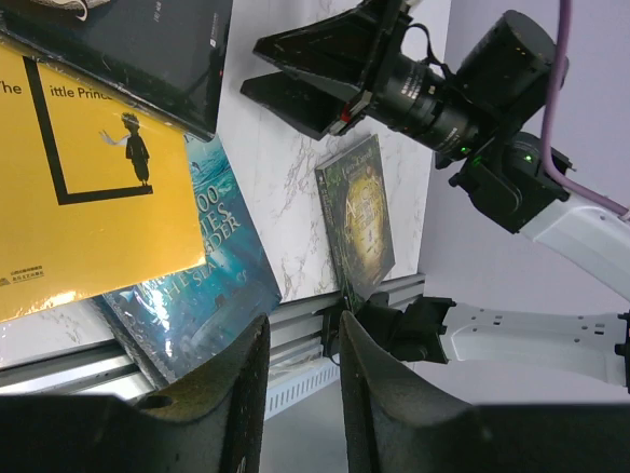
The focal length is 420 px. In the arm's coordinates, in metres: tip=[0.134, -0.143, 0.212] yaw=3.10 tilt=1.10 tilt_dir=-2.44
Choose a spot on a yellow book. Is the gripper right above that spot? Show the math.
Yellow book: at (77, 210)
Going straight down, the gripper lands at: (71, 257)
Gap right in the image ≈ 0.008 m
Gap up in the image ≈ 0.026 m
Image right, in the arm's axes = (cos(yaw), sin(yaw)) = (cos(3.10), sin(3.10)) = (-0.999, 0.042)
Image up, in the arm's axes = (-sin(yaw), cos(yaw)) = (-0.042, -0.999)
Move = gap right · image right + gap up · image up = 0.008 · (-0.999, 0.042) + 0.026 · (-0.042, -0.999) = (-0.009, -0.026) m
Goal = tip + move = (0.134, -0.143) + (-0.009, -0.026) = (0.125, -0.169) m
Distance to move = √((-0.009)² + (-0.026)²) = 0.028 m
Lined up (within 0.02 m)? 0.028 ≥ 0.02, so no
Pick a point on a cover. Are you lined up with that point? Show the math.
Cover: at (350, 180)
Going straight down, the gripper lands at: (71, 257)
Gap right in the image ≈ 0.374 m
Gap up in the image ≈ 0.029 m
Image right, in the arm's axes = (cos(yaw), sin(yaw)) = (cos(3.10), sin(3.10)) = (-0.999, 0.042)
Image up, in the arm's axes = (-sin(yaw), cos(yaw)) = (-0.042, -0.999)
Move = gap right · image right + gap up · image up = 0.374 · (-0.999, 0.042) + 0.029 · (-0.042, -0.999) = (-0.375, -0.013) m
Goal = tip + move = (0.134, -0.143) + (-0.375, -0.013) = (-0.241, -0.156) m
Distance to move = √((-0.375)² + (-0.013)²) = 0.375 m
Lined up (within 0.02 m)? 0.375 ≥ 0.02, so no
